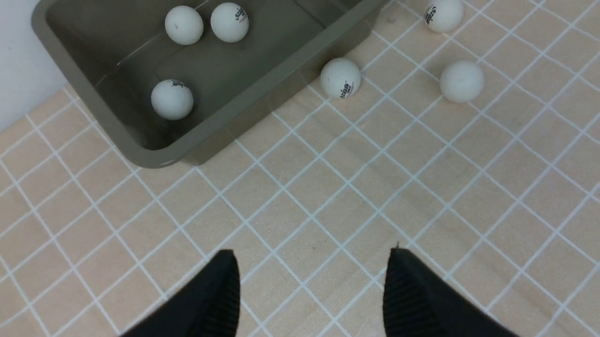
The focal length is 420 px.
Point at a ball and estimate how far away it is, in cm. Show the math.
Pixel: (461, 78)
Opposite edges: (460, 61), (464, 102)
Span in pixels = √((464 - 460)² + (102 - 61)²) = 41 px
True span ≈ 3.9 cm
Depth = focal length × true span / span in pixels = 420 × 3.9 / 41 = 40.0 cm
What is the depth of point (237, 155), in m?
0.423
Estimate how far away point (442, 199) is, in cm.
38.9
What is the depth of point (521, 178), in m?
0.390
